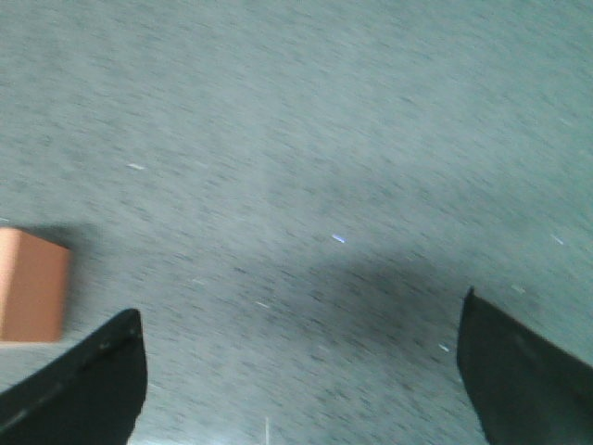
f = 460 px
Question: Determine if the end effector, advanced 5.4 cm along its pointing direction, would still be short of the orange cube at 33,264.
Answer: Yes

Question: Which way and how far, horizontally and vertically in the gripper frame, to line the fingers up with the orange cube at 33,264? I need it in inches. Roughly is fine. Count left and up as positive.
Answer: (6, -2)

